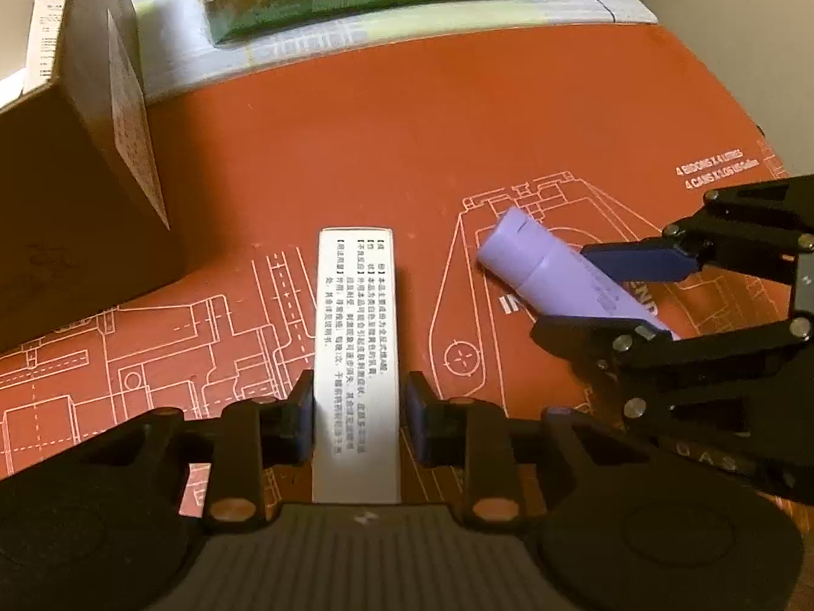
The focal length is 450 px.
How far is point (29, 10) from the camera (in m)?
0.221
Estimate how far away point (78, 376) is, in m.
0.170
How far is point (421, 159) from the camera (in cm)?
22.5
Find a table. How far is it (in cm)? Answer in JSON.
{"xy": [439, 129], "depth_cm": 23.4}
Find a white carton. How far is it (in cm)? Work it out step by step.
Position in the image: (358, 323)
Edge pixels: (313, 365), (398, 365)
Size in the image = 398 - 313 = 85 px
Real size ≈ 2.6 cm
Distance = focal length · real size / size in the image = 450 · 2.6 / 85 = 13.8 cm
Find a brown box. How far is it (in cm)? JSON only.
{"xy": [17, 250], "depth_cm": 12.4}
